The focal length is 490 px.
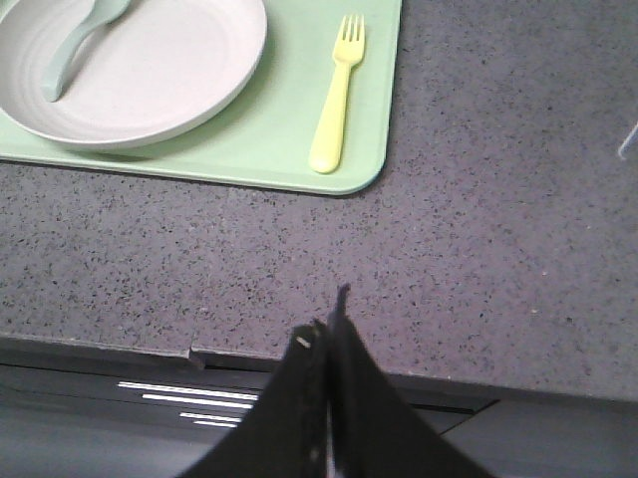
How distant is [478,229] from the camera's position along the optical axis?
33.6 centimetres

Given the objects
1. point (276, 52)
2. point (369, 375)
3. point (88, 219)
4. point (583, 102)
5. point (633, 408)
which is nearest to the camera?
point (369, 375)

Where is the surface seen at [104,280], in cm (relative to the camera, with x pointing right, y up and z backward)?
(-14.2, -3.5, -33.0)

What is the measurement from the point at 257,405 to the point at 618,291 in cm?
30.7

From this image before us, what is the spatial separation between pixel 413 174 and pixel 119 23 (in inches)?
11.60

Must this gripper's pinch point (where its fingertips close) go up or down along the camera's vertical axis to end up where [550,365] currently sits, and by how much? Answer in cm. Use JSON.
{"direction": "down", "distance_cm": 5.0}

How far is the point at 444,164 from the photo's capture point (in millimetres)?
362

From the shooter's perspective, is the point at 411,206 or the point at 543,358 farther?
the point at 411,206

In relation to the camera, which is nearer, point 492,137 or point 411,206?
point 411,206

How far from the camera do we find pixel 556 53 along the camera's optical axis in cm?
40.9

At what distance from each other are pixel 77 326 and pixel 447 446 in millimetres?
303

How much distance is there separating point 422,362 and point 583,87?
0.854 ft

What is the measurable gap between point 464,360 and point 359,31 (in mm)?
288

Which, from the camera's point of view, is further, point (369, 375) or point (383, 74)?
point (383, 74)

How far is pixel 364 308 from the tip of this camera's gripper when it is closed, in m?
0.199

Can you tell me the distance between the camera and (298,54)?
0.419 m

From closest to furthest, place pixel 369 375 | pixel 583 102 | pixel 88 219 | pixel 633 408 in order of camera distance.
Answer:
pixel 369 375 < pixel 633 408 < pixel 88 219 < pixel 583 102

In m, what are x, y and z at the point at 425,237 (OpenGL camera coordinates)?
(0.074, -0.007, -0.335)

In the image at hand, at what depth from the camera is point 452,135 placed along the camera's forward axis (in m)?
0.374

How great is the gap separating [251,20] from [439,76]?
164 millimetres

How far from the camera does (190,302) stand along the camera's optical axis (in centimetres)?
32.0

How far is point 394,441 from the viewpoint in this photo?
6.8 centimetres

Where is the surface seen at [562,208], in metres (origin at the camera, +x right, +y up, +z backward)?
(0.170, 0.013, -0.341)

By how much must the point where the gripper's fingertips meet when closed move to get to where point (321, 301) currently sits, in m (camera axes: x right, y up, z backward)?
(0.001, -0.016, -0.200)

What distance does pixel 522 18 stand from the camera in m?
0.430

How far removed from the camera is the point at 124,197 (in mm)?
360

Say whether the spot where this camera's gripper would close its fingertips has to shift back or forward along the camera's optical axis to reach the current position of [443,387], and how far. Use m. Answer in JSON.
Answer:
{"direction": "forward", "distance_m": 0.186}
